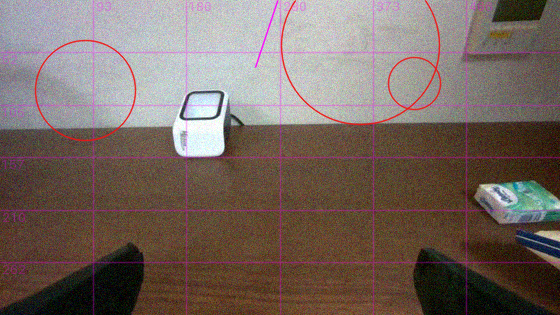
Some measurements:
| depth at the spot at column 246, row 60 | 571 millimeters. |
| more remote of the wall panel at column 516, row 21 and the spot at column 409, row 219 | The wall panel at column 516, row 21. |
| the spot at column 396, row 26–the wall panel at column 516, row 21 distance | 206 millimeters. |
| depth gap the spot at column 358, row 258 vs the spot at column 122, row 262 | 221 millimeters. |
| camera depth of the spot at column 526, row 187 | 352 millimeters. |
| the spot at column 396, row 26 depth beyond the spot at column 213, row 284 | 244 millimeters. |
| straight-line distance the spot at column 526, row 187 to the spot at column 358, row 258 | 240 millimeters. |
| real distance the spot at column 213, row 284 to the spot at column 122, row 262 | 223 millimeters. |
